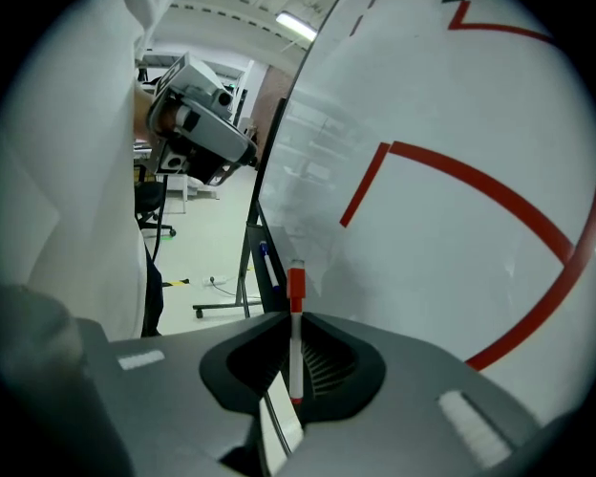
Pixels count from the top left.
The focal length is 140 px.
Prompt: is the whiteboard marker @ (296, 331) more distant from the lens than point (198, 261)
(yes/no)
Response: No.

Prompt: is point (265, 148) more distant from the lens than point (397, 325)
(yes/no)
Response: Yes.

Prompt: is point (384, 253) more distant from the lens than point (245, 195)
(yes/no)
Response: No.

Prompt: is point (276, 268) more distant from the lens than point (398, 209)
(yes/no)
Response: Yes.

